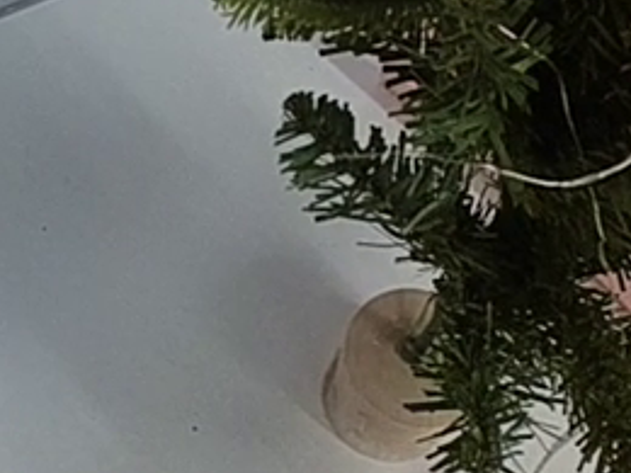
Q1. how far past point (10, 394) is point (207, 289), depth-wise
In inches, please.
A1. 2.4

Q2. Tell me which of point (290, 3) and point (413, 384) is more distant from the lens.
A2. point (413, 384)

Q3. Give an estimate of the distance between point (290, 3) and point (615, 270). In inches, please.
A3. 4.3

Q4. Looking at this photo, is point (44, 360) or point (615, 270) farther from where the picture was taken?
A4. point (44, 360)

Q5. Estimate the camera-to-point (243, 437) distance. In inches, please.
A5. 15.9

